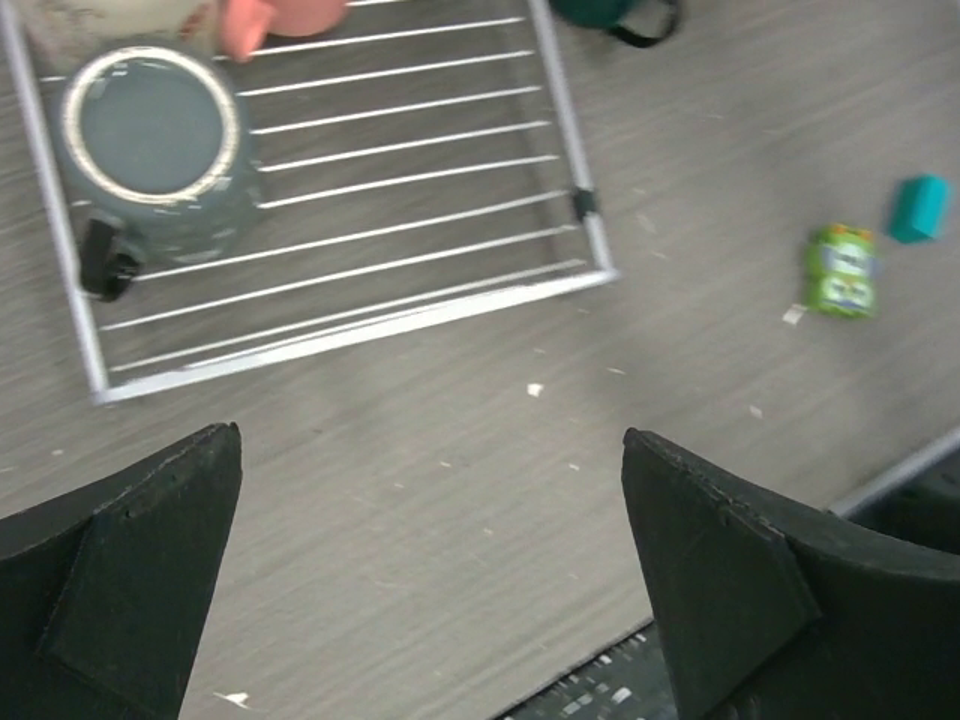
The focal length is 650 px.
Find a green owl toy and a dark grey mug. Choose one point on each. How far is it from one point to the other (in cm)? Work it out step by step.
Green owl toy: pixel (840, 251), depth ≈ 50.6 cm
Dark grey mug: pixel (152, 134), depth ≈ 28.5 cm
Offset across the image ≈ 44.3 cm
Depth offset = 50.6 − 28.5 = 22.1 cm
Straight-line distance = √(offset across the image² + depth offset²) = √(44.3² + 22.1²) = 49.5 cm
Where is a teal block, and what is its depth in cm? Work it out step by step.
Pixel: (924, 195)
Edge pixels: (913, 242), (929, 176)
Size in the image = √((929 − 913)² + (242 − 176)²) = 68 px
Physical size ≈ 5.5 cm
Depth = focal length × physical size ÷ size in the image = 650 × 5.5 ÷ 68 = 52.6 cm
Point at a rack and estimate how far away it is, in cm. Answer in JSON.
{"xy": [429, 228], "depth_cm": 44.9}
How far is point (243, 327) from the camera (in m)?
0.417
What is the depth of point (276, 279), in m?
0.423
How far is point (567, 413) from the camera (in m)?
0.467
